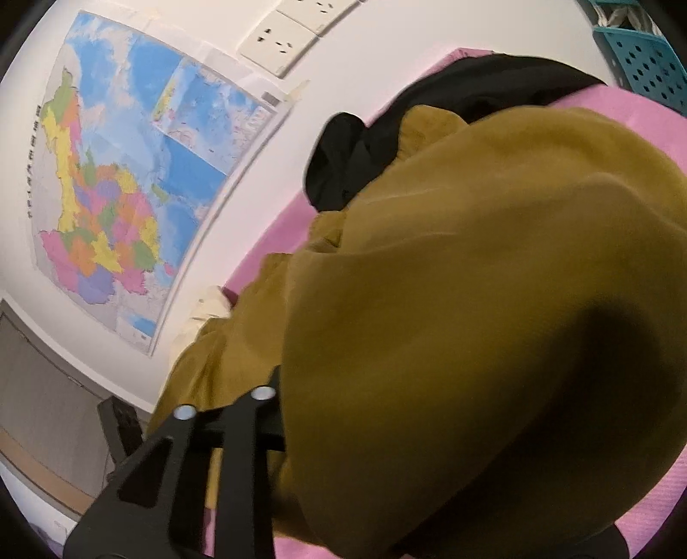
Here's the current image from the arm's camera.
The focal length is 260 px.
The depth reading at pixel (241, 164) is 387 millimeters.
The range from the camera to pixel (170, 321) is 626 millimeters.
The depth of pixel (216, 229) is 450 millimeters.
